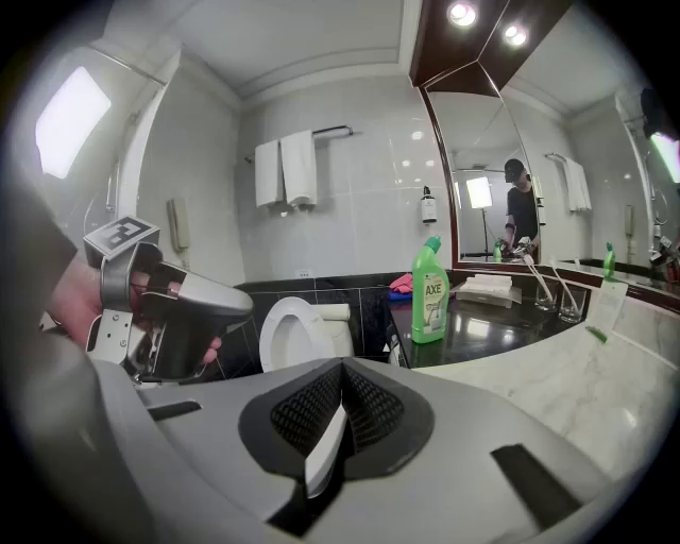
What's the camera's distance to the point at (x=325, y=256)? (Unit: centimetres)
around 80.3 centimetres
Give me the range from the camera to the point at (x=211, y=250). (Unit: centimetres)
around 68.5 centimetres
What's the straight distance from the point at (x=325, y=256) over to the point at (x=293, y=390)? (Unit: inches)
around 29.7 inches
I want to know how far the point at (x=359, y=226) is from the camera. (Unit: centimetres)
around 75.2 centimetres
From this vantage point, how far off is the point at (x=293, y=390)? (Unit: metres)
around 0.065 metres
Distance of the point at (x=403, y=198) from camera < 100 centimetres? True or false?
true
